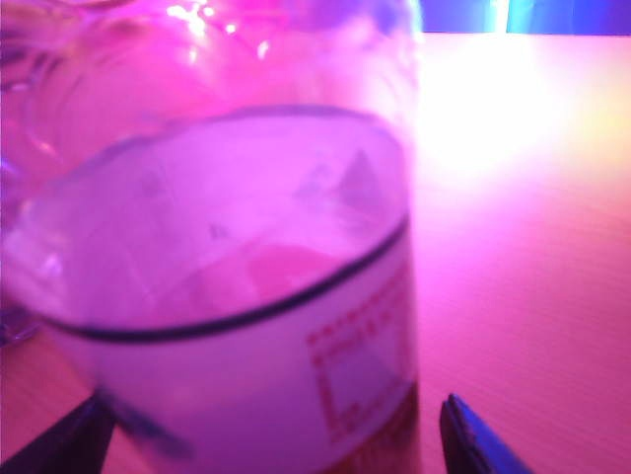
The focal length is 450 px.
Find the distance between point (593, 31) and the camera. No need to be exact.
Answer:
roughly 58in
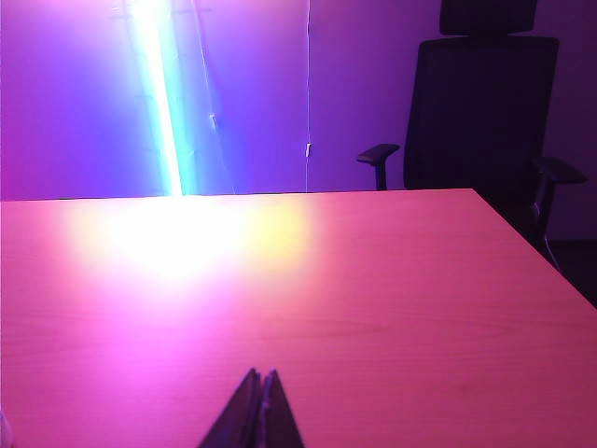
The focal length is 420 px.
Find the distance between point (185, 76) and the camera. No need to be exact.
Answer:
roughly 69in
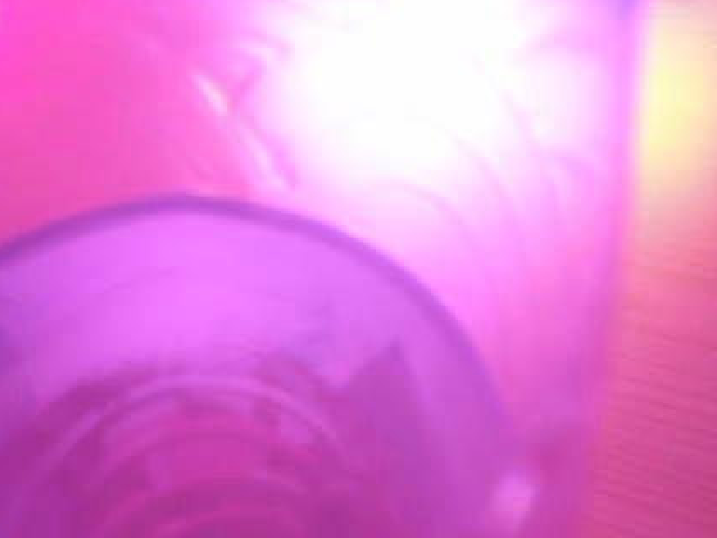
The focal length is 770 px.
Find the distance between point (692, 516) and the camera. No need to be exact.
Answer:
roughly 8in
